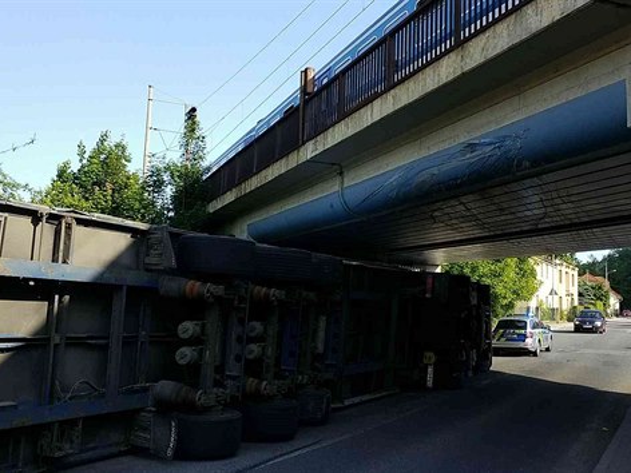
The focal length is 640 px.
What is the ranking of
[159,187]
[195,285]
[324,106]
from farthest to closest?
[159,187] → [324,106] → [195,285]

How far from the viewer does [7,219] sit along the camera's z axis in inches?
250

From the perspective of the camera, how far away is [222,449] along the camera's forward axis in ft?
25.0

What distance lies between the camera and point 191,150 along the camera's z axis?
953 inches

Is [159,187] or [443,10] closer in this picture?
[443,10]

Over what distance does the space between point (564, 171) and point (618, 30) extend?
9.74ft

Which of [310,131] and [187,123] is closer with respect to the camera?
[310,131]

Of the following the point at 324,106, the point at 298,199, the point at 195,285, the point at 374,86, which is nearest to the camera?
the point at 195,285

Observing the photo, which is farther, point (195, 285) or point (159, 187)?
point (159, 187)

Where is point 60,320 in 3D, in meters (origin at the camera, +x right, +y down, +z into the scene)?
(-2.68, 0.88, 6.85)

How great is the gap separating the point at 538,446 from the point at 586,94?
188 inches

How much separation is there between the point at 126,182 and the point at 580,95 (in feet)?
68.0

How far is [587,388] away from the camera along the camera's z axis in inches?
590

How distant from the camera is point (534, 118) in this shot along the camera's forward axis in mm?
7953

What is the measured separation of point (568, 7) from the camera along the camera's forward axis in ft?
21.2

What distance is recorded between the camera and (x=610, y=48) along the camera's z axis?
6935mm

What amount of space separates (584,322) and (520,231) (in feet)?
118

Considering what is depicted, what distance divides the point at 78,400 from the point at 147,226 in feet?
7.12

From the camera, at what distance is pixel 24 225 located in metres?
6.54

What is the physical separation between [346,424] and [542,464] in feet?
10.9

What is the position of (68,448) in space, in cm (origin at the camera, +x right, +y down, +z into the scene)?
(-259, 223, 682)

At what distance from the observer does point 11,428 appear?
20.5 feet

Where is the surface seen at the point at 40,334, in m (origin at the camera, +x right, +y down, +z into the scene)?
(-2.82, 1.01, 6.68)
